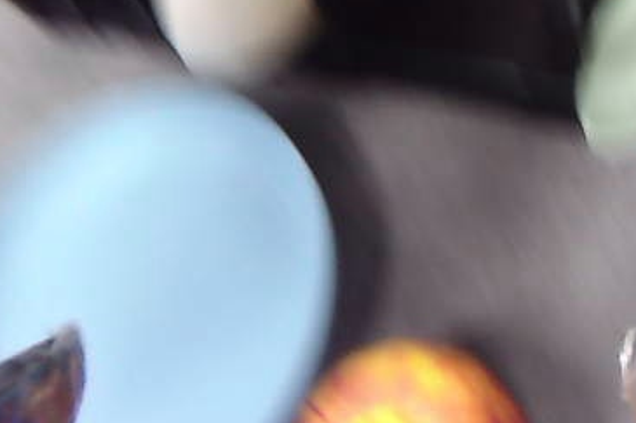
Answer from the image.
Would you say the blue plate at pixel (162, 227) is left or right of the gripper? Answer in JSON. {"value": "left"}
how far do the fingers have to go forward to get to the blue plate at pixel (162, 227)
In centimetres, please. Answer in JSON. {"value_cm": 21.4}
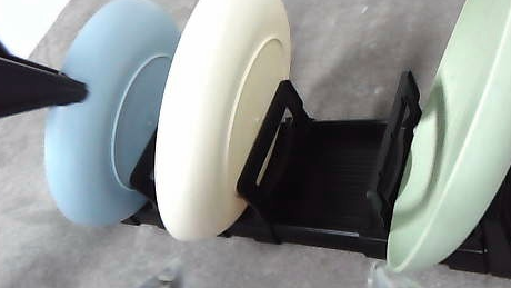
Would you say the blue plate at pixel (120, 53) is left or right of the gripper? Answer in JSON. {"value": "left"}
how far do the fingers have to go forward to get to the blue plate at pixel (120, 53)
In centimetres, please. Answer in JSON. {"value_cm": 27.9}
